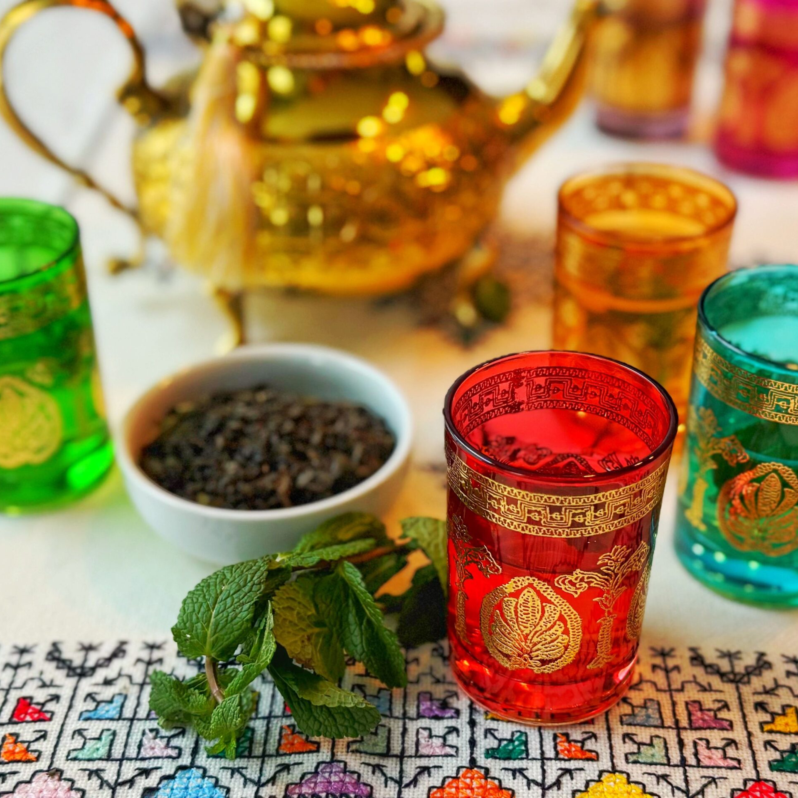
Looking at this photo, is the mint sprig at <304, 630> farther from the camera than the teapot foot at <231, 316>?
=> no
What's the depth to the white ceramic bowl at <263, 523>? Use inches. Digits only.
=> 16.8
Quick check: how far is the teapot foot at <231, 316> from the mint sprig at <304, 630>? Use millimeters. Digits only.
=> 161
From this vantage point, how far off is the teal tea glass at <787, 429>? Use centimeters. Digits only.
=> 40.8
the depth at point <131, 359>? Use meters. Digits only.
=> 0.543
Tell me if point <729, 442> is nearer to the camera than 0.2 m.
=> no
